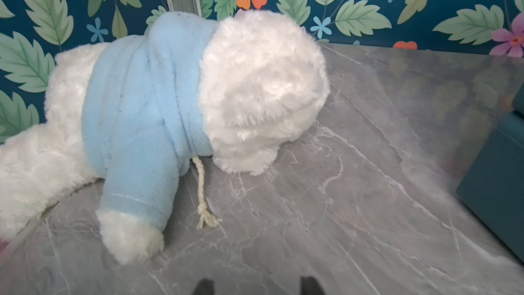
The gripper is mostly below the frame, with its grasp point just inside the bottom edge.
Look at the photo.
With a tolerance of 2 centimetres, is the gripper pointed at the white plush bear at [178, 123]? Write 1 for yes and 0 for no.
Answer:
0
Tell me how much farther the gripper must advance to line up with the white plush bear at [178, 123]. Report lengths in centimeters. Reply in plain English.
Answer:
The axial distance from the jaws to the white plush bear at [178, 123] is 10.8 centimetres.
